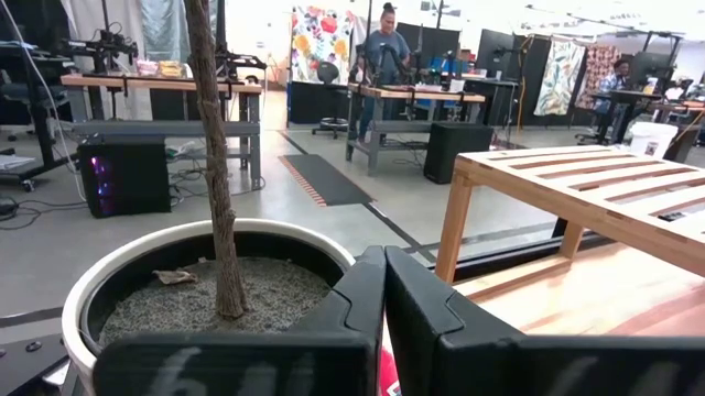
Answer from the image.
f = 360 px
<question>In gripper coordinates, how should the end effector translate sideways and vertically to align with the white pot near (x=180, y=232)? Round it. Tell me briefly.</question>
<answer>Move 16 centimetres left and 7 centimetres down.</answer>
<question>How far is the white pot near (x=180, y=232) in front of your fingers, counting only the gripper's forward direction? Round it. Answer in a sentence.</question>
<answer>In the gripper's forward direction, the gap from the tips to the white pot near (x=180, y=232) measures 18 centimetres.</answer>
